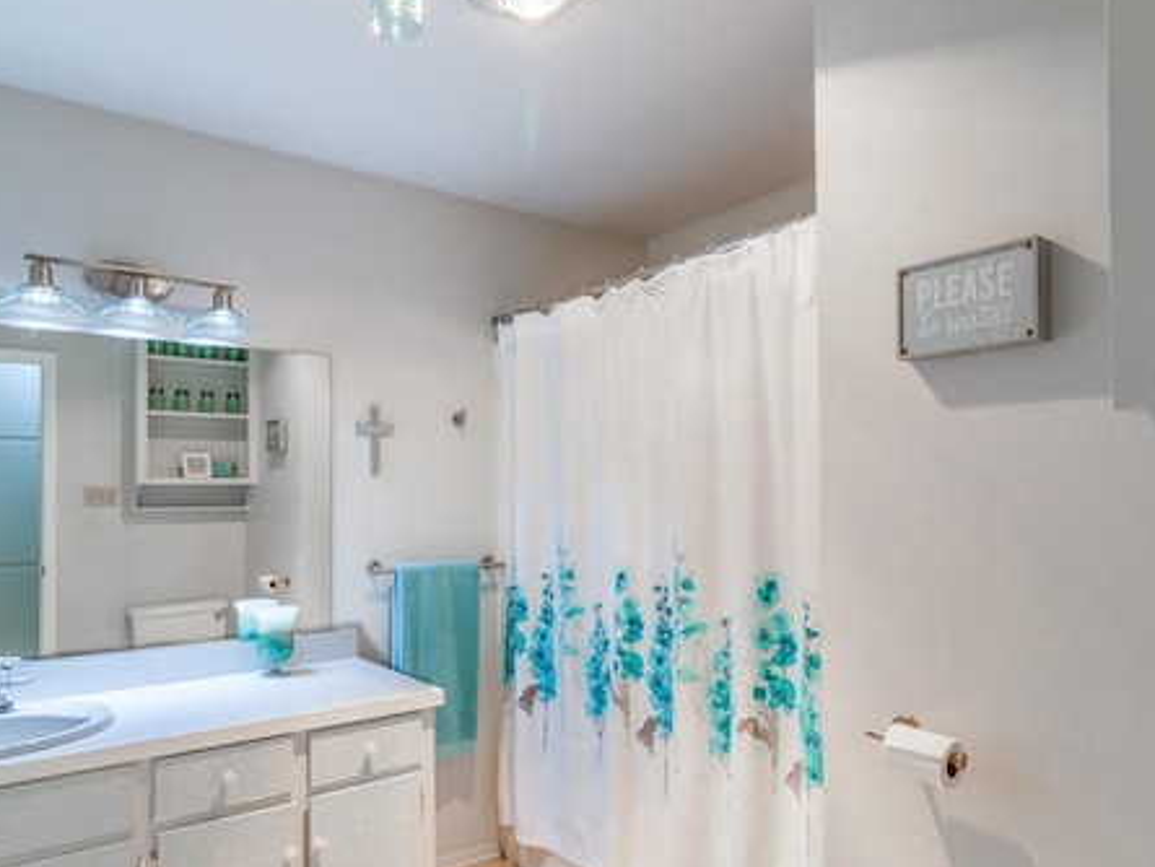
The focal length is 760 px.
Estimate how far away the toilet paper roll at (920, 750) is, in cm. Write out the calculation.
Endpoints: (888, 727), (964, 772)
True size ≈ 13.4 cm
Apparent size = sqrt((964 - 888)^2 + (772 - 727)^2) = 88 px
Depth = focal length * true size / apparent size = 760 * 13.4 / 88 = 115.7 cm
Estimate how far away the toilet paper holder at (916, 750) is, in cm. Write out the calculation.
Endpoints: (866, 727), (960, 779)
True size ≈ 16.0 cm
Apparent size = sqrt((960 - 866)^2 + (779 - 727)^2) = 107 px
Depth = focal length * true size / apparent size = 760 * 16.0 / 107 = 113.6 cm
